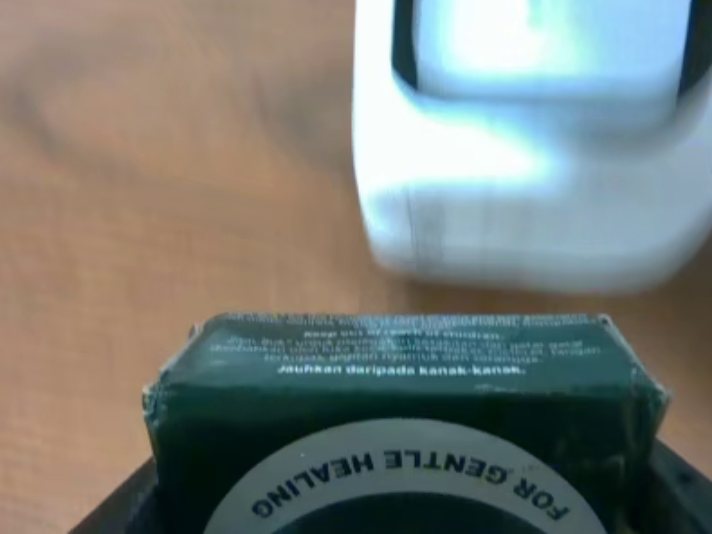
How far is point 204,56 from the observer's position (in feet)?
0.723

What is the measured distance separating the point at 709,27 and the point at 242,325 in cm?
11.3

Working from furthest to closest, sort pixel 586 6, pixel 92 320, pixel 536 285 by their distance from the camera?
pixel 92 320, pixel 536 285, pixel 586 6

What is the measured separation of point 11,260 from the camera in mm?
218

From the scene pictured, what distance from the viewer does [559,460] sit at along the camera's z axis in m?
0.067

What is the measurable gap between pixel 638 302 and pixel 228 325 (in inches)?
5.73

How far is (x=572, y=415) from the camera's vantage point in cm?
6.6

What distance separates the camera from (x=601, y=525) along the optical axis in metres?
0.070

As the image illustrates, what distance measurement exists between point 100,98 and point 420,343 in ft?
0.634

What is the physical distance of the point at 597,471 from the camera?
68 millimetres

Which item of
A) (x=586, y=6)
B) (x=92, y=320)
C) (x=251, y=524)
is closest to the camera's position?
(x=251, y=524)

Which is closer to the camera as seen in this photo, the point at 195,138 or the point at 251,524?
the point at 251,524

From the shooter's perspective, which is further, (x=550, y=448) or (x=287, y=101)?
(x=287, y=101)

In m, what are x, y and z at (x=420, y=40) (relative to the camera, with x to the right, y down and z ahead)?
(0.015, -0.051, 0.131)

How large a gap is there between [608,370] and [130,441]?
0.173 meters

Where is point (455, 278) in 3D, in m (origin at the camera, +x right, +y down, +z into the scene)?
(0.033, 0.004, 0.192)

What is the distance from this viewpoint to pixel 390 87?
133 mm

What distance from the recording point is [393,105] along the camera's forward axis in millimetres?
134

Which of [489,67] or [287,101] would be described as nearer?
[489,67]

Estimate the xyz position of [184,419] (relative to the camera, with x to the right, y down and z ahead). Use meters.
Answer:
(-0.020, 0.018, 0.069)

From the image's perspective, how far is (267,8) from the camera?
0.220 metres

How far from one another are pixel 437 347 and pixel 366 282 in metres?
0.119

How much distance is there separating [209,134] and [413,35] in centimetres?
10.6
